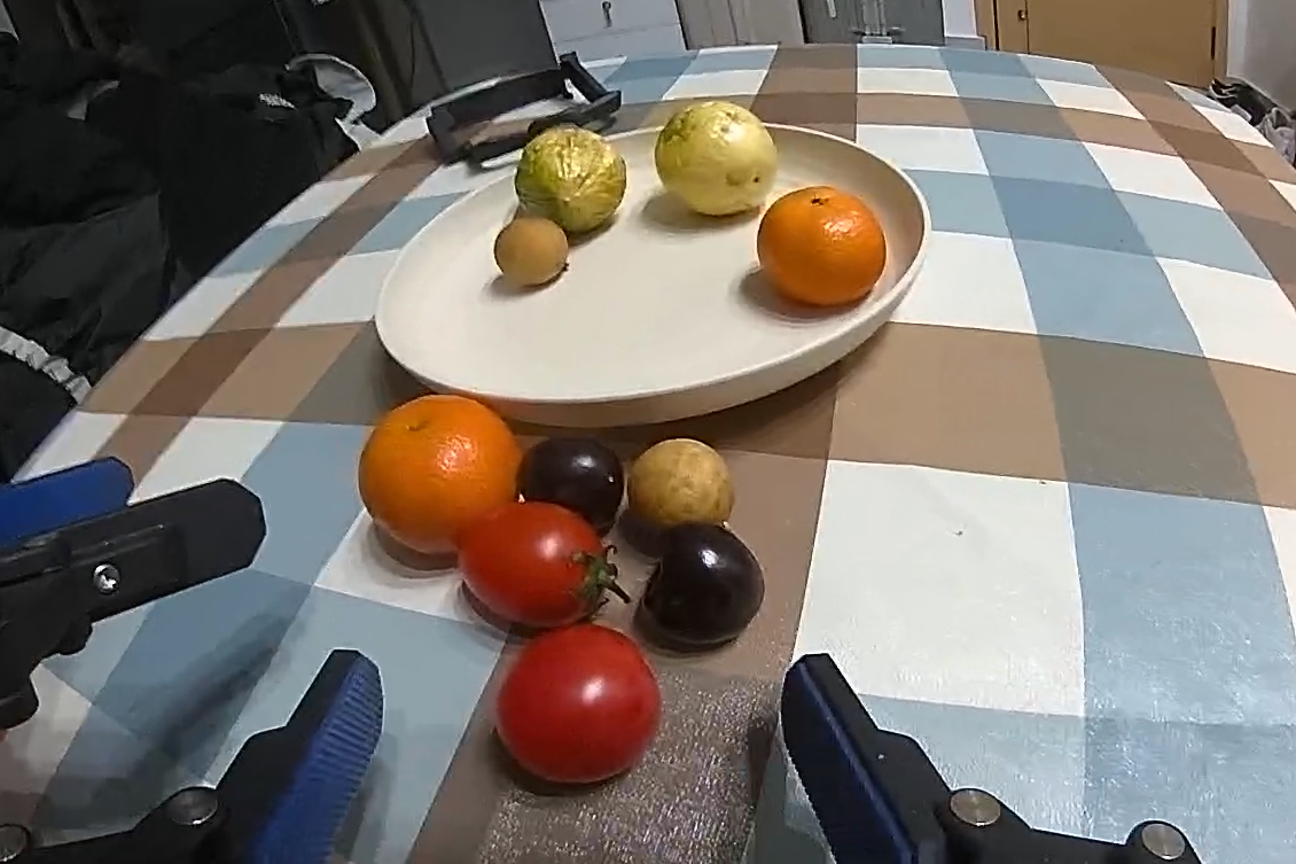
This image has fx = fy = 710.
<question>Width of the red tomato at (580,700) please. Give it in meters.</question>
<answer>About 0.030 meters.</answer>
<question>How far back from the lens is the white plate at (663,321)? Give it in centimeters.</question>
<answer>About 22.9 centimeters.</answer>
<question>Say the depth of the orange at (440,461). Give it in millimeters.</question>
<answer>About 163 millimeters.</answer>
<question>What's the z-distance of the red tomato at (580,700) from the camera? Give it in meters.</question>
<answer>About 0.121 meters.</answer>
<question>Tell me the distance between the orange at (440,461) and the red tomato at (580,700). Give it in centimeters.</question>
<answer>About 6.9 centimeters.</answer>
